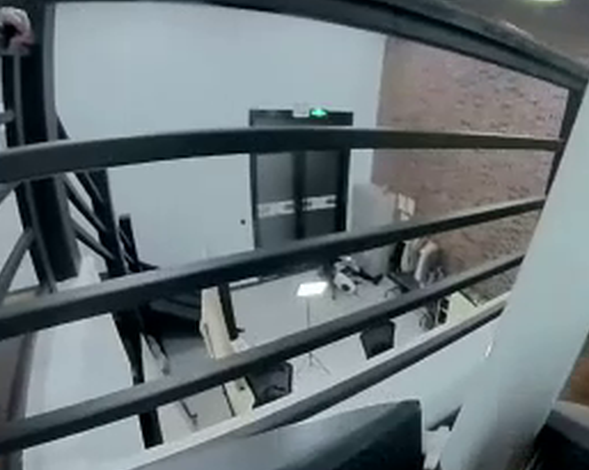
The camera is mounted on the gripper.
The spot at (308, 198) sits 682.8 centimetres from the camera.
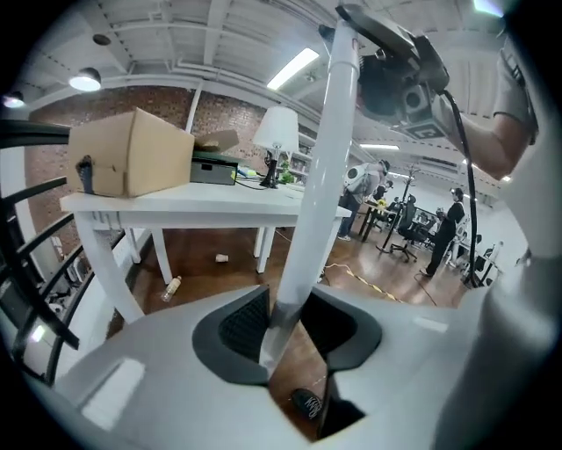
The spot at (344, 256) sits 177.1 centimetres from the camera.
